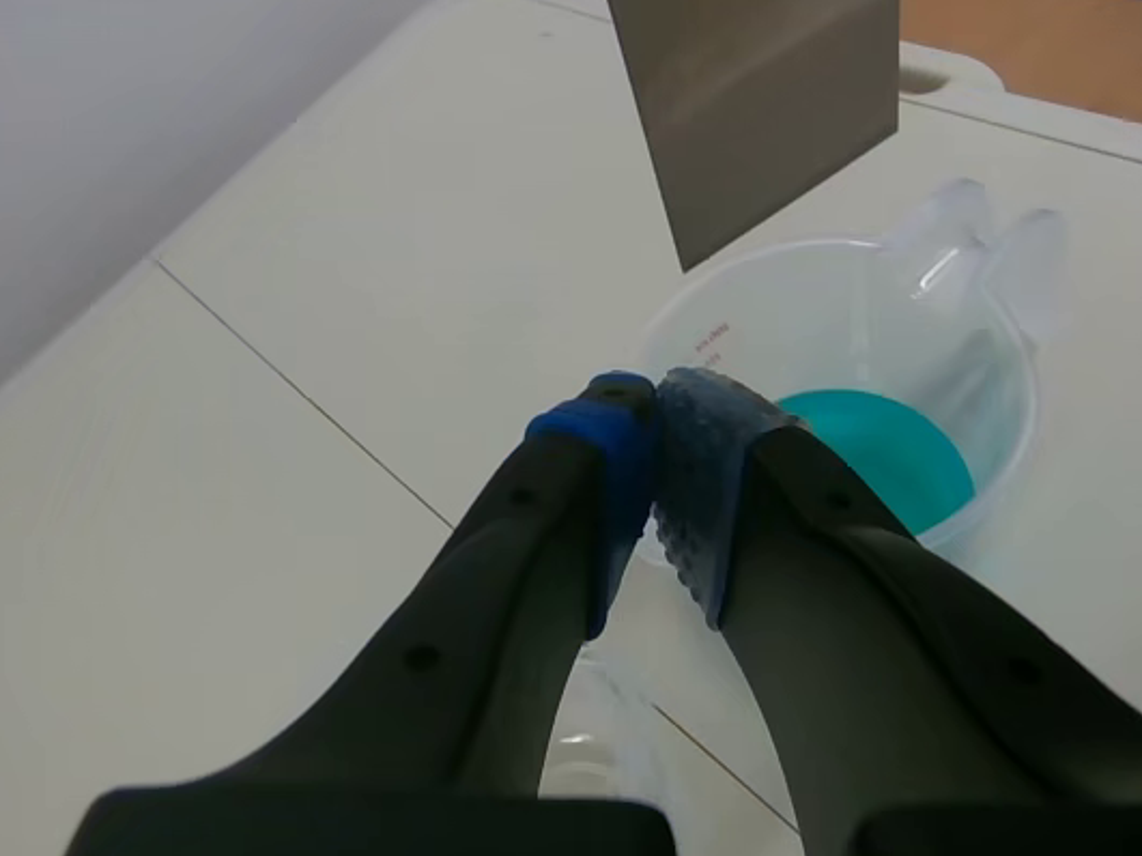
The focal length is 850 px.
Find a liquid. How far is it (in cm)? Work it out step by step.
Location: (895, 448)
Edge pixels: (831, 390), (956, 511)
Size in the image = sqrt((956 - 831)^2 + (511 - 390)^2) = 174 px
Physical size ≈ 5.3 cm
Depth = focal length * physical size / size in the image = 850 * 5.3 / 174 = 25.9 cm
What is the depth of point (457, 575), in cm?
8.0
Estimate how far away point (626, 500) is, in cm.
11.4
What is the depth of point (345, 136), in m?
0.489
